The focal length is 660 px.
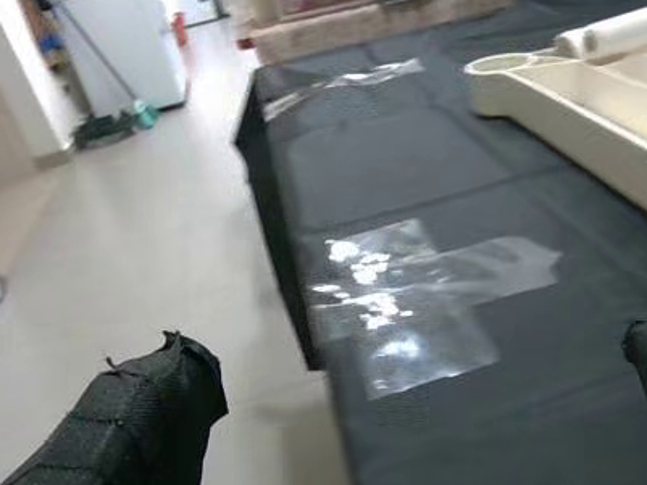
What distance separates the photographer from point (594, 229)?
1.164 ft

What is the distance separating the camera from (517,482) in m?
0.217

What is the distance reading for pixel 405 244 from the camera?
1.283 feet

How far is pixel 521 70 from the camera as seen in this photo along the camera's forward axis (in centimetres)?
53.1

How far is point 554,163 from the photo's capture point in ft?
1.448

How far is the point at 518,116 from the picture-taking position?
0.520 metres

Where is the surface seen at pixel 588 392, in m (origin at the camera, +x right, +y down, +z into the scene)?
(0.103, 0.059, 0.247)

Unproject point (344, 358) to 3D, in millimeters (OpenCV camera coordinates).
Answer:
(10, 54, 303)

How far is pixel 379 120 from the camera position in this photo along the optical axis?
60.4 cm

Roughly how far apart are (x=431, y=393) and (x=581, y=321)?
0.260 ft

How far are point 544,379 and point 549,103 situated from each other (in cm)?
26.2

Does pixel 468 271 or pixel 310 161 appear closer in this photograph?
pixel 468 271

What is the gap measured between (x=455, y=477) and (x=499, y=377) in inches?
2.22

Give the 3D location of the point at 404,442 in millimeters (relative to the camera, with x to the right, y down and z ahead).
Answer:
(31, 76, 246)

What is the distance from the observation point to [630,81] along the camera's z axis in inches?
17.70

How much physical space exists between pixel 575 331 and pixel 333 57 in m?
0.670

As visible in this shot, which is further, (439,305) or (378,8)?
(378,8)

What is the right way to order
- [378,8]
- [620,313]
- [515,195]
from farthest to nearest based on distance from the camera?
1. [378,8]
2. [515,195]
3. [620,313]

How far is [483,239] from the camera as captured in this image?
37.4cm

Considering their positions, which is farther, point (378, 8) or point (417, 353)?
point (378, 8)

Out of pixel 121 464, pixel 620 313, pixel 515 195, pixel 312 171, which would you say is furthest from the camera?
pixel 312 171

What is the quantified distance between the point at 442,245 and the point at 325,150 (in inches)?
8.49
